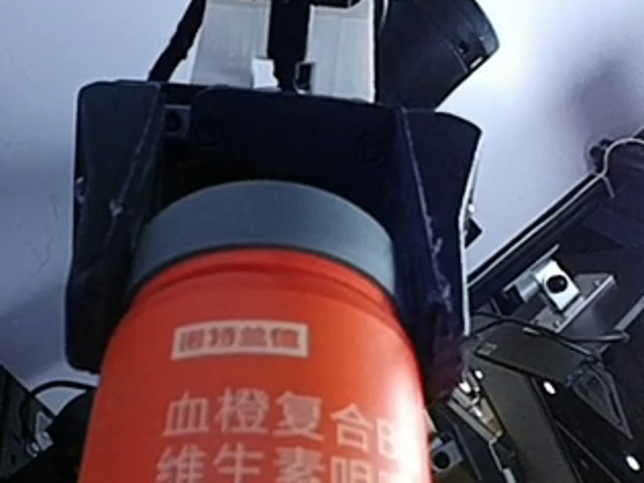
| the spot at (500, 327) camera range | 0.936 metres |
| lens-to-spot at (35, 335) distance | 0.693 metres |
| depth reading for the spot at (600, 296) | 0.811 metres |
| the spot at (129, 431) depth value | 0.084 metres |
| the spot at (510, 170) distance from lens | 0.826 metres |
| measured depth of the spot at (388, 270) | 0.114 metres |
